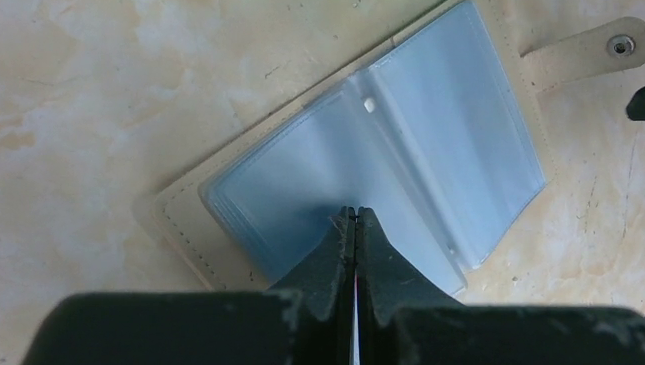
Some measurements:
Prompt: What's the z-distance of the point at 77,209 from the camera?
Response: Close to 12.2 cm.

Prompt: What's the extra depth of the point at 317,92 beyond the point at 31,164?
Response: The point at 317,92 is 3.2 cm farther back.

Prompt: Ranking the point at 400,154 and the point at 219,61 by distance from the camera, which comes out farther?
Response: That's the point at 400,154.

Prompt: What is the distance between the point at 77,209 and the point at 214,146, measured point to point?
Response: 4.0 cm

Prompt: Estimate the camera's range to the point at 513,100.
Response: About 18.7 cm.

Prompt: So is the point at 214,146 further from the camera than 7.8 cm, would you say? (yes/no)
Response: Yes

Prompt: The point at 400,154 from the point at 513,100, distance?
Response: Straight line: 6.7 cm.

